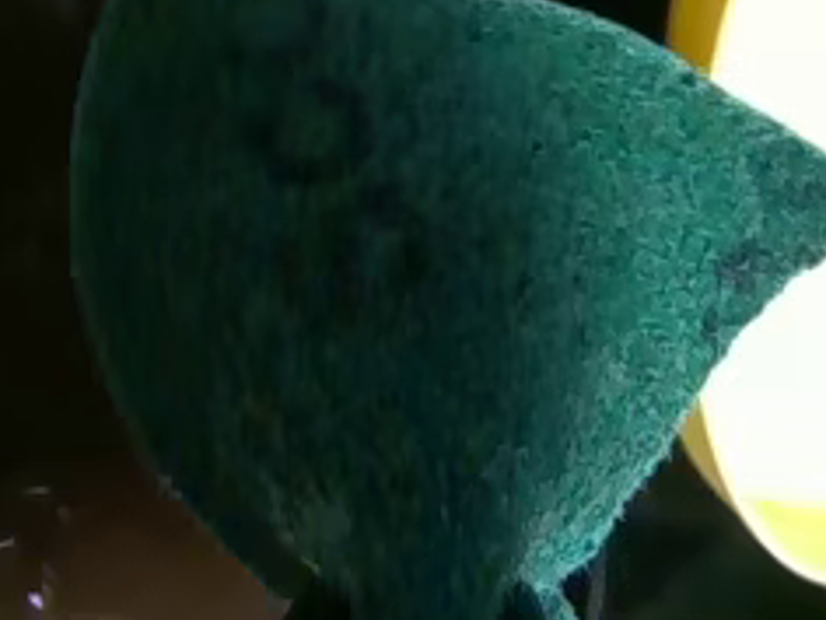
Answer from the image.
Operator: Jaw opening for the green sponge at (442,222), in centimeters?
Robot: 5.7 cm.
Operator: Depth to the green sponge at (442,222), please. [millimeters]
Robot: 87 mm.
